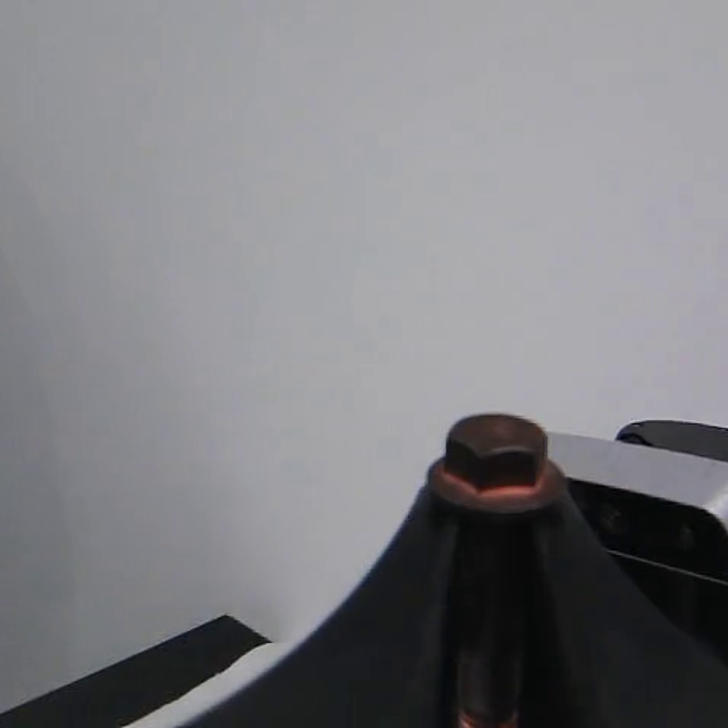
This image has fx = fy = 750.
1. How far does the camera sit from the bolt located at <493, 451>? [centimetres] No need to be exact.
10 cm
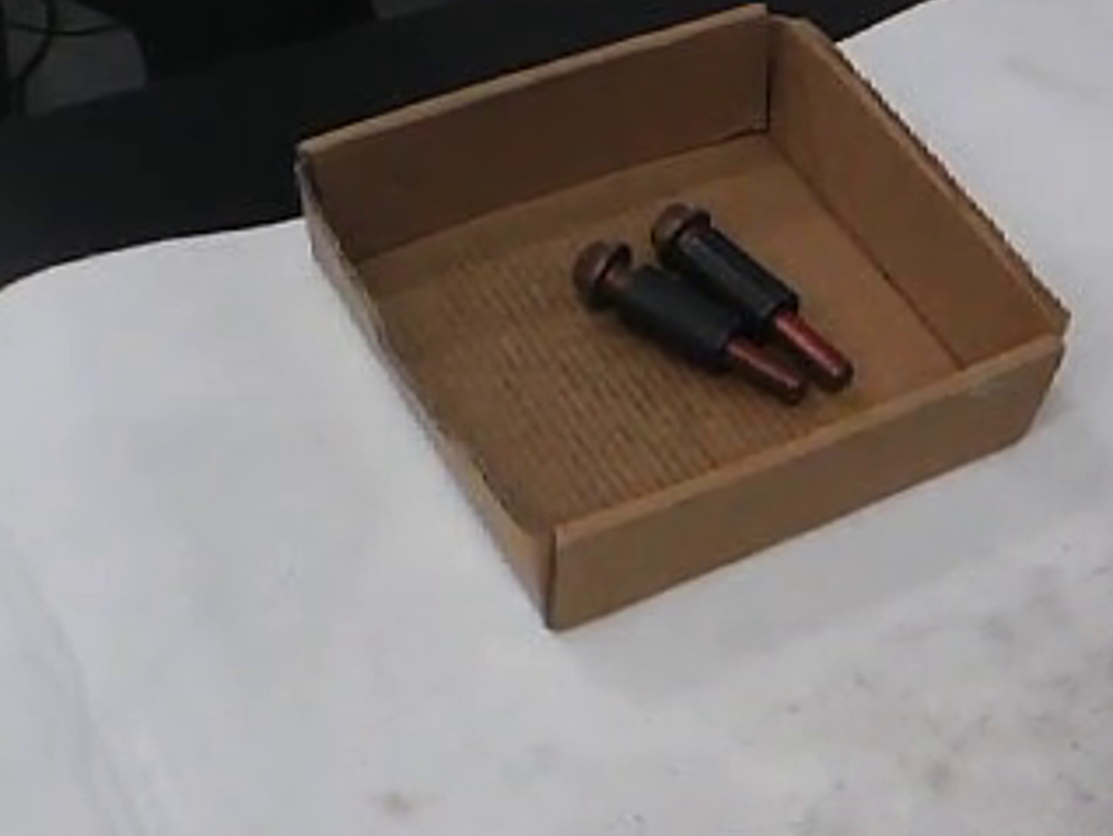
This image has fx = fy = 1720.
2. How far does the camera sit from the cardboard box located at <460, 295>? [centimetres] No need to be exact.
50 cm
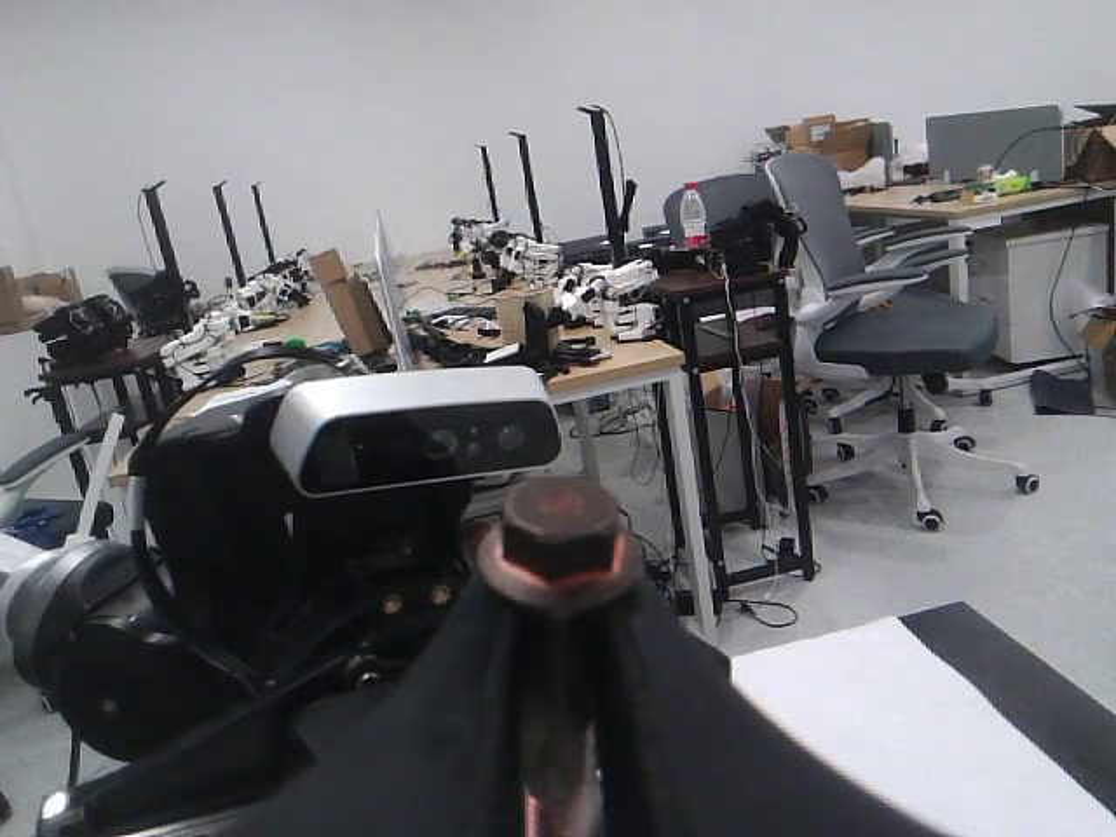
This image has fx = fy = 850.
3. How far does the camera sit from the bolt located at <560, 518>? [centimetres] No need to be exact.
11 cm
